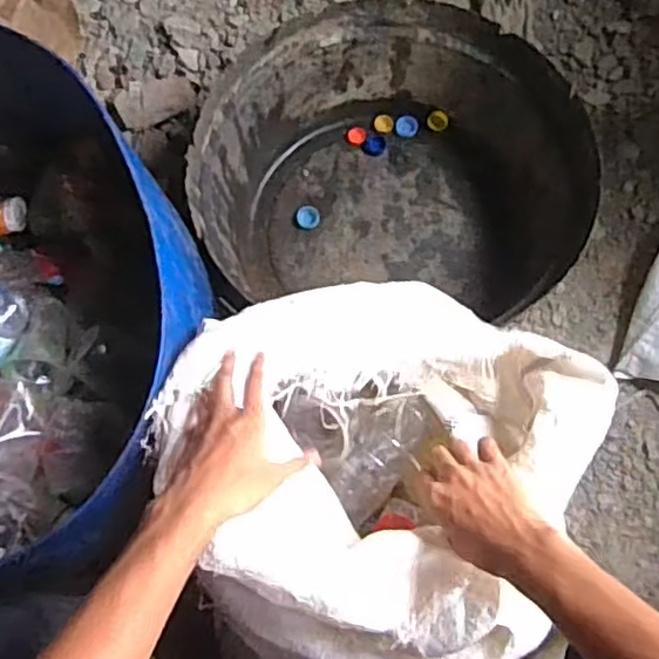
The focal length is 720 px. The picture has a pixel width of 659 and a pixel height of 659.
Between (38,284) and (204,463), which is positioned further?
(38,284)

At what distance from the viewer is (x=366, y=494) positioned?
2.290 ft

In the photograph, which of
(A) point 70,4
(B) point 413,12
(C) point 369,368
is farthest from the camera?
(A) point 70,4

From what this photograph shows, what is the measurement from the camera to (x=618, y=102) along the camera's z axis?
3.664ft

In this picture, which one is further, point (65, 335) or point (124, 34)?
point (124, 34)

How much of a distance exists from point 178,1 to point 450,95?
494 mm

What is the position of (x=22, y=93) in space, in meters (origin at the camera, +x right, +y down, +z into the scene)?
(-0.362, -0.279, 0.848)

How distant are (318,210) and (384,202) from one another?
0.100 m

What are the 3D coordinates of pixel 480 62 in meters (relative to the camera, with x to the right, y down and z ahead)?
(0.208, -0.368, 0.985)

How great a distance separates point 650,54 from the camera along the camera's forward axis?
1123 mm

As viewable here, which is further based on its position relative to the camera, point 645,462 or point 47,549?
point 645,462

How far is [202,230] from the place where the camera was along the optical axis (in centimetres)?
85.9

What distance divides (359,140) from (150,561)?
0.798 metres

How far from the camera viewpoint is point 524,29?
1.127 metres

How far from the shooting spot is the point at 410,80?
1055 millimetres

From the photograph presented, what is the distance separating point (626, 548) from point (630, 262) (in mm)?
408

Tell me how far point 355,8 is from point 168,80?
1.123ft

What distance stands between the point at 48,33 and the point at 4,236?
0.507 meters

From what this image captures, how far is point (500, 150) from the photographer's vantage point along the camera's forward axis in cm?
104.3

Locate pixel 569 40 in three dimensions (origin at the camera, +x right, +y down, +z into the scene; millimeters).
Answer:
(385, -464, 1145)

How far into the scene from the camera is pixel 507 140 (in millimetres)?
1024

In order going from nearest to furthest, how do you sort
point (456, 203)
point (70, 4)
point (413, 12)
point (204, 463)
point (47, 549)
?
point (204, 463)
point (47, 549)
point (413, 12)
point (456, 203)
point (70, 4)

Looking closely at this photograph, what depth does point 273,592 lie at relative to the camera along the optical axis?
559 millimetres
